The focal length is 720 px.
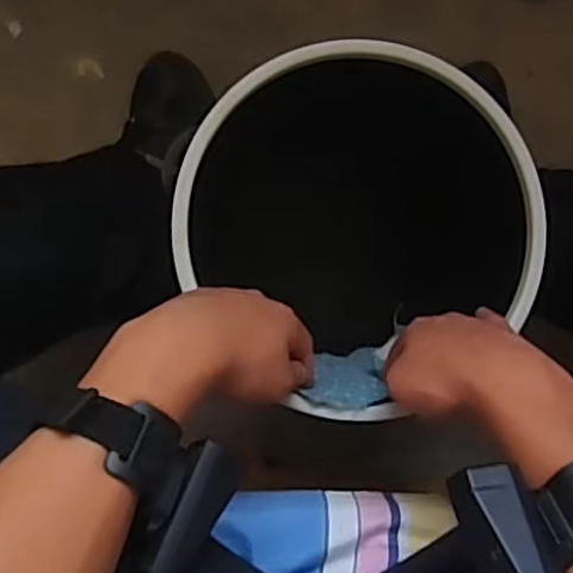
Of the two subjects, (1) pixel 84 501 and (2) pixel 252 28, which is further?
(2) pixel 252 28

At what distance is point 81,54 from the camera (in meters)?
0.80

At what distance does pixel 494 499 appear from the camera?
33.7 centimetres

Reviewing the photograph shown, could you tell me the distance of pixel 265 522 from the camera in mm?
493

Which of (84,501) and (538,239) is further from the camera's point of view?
(538,239)

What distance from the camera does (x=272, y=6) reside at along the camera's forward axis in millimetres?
831

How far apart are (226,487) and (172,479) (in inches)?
1.24

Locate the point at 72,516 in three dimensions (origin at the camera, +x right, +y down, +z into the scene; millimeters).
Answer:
(-88, 95, 321)

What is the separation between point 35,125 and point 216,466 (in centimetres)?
55.4

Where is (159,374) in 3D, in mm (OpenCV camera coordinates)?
(-61, 42, 364)

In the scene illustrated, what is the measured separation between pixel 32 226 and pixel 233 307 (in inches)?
9.20

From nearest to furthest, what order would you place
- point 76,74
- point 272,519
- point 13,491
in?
point 13,491, point 272,519, point 76,74

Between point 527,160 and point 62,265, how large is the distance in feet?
1.22

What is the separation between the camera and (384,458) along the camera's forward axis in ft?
2.54

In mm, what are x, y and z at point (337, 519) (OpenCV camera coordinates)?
(34, 151, 489)

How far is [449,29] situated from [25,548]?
28.81 inches

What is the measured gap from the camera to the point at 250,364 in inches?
15.91

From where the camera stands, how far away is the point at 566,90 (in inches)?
31.52

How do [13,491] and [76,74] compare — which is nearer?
[13,491]

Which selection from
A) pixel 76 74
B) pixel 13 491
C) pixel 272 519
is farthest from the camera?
pixel 76 74

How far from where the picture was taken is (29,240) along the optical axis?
0.56 meters

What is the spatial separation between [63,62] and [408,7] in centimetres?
40.6

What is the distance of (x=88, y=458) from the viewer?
1.099 feet
